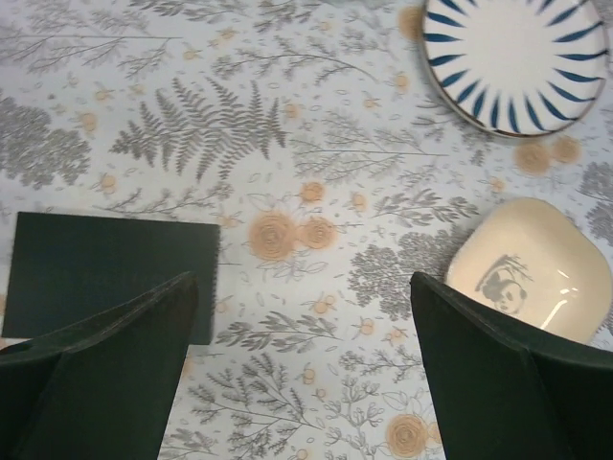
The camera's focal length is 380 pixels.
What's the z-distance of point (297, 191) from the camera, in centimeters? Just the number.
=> 35.2
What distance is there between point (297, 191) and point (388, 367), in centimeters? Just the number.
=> 18.4
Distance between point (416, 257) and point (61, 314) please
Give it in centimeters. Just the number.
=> 30.7
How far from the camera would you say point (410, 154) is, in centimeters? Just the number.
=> 37.1
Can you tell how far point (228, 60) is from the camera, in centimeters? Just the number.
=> 35.6
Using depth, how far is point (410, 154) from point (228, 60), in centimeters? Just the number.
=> 19.7
